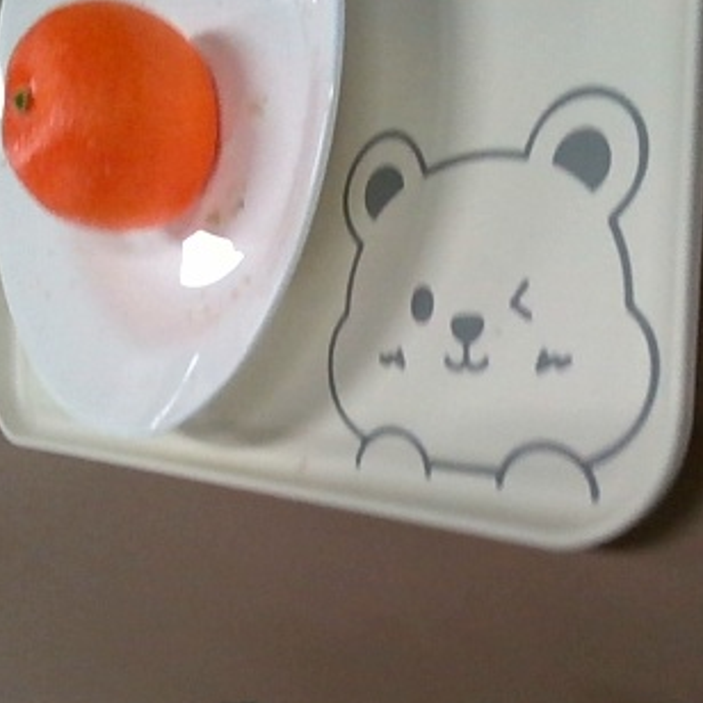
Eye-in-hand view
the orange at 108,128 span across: 6.7 cm
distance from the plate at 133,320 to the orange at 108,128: 10.3 cm
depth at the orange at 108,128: 27.9 cm
